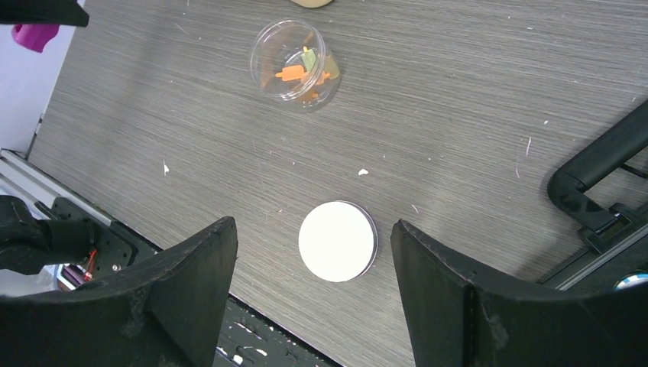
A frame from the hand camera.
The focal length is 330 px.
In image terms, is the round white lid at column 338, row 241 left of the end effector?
Nope
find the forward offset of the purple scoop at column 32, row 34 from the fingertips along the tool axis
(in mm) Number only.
209
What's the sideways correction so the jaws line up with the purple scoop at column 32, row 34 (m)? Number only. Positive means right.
-0.251
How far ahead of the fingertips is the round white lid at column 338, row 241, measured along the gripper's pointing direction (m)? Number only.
0.093
